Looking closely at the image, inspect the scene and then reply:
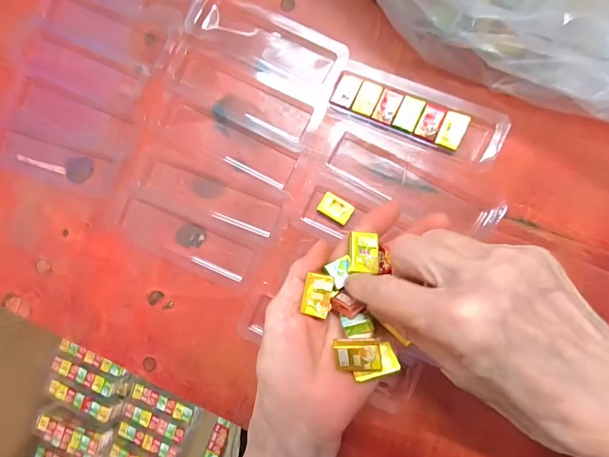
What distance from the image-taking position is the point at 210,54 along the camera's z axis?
0.308m

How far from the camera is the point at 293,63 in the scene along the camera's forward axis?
0.301 m

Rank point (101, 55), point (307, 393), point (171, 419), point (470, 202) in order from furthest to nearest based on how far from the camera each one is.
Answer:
point (171, 419) → point (101, 55) → point (470, 202) → point (307, 393)

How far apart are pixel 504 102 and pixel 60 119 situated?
37.3 centimetres

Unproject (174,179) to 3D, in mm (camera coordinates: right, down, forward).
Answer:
(-113, -42, 299)

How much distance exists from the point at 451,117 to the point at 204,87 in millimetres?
201

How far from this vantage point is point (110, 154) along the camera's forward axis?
30.4 centimetres

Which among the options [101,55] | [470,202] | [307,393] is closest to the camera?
[307,393]

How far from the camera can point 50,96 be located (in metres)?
0.315

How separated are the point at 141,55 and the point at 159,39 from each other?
22 millimetres

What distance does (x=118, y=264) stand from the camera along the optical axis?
30.1 centimetres

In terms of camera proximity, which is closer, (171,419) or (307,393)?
(307,393)

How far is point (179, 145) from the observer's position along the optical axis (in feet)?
0.986

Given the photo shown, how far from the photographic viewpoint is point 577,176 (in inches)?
11.17

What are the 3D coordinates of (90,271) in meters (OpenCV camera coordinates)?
(-0.192, 0.038, 0.301)

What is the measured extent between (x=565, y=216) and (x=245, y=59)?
0.278 meters

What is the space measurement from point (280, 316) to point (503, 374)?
0.375 feet

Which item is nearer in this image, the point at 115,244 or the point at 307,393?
the point at 307,393

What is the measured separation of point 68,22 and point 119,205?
18.7cm

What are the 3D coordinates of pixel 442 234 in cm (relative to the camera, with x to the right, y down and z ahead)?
(7.0, 0.3, 19.4)

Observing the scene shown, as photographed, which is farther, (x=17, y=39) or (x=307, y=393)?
(x=17, y=39)

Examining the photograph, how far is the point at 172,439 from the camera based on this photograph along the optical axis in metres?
0.608

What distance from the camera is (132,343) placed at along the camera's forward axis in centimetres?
29.3
